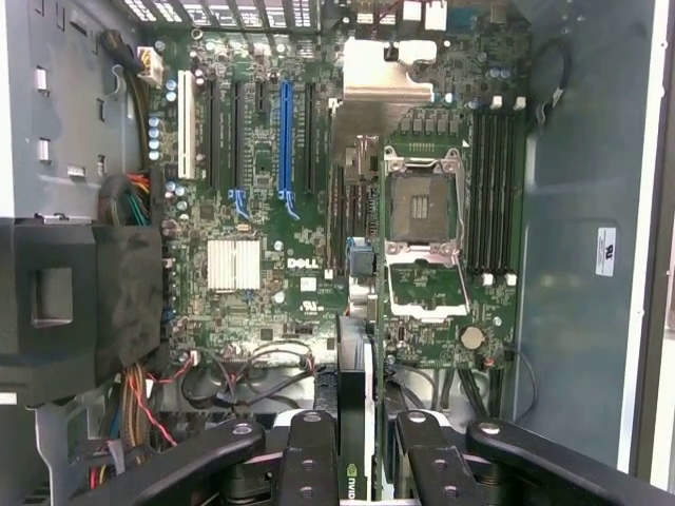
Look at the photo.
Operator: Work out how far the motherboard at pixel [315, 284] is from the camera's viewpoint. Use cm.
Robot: ~36.2 centimeters
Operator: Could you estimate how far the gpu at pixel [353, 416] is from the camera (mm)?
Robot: ~128 millimeters
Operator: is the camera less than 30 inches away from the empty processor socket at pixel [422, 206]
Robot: yes
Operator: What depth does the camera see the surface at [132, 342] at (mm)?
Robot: ~288 millimeters
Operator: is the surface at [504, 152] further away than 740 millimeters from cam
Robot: no
